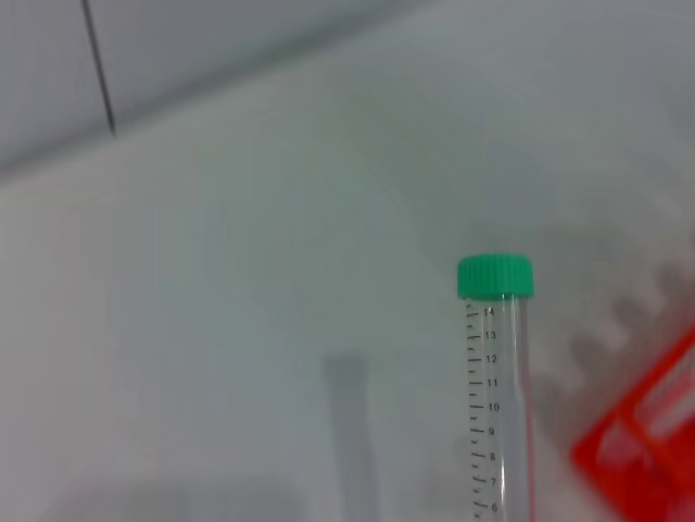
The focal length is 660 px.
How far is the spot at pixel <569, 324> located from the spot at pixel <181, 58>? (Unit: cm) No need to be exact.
27 cm.
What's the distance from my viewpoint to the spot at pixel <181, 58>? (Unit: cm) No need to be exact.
39 cm.
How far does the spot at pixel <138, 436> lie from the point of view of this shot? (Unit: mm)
297 mm.
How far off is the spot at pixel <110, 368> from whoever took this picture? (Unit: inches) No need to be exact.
12 in.
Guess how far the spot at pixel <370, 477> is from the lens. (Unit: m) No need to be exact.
0.30 m.
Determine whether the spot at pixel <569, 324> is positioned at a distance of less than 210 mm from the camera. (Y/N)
N.
